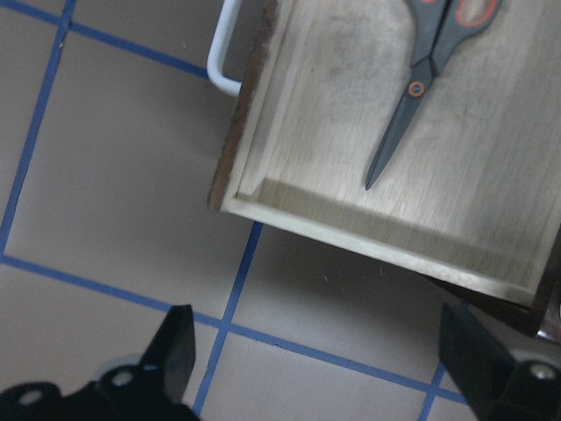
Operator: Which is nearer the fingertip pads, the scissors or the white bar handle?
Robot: The white bar handle
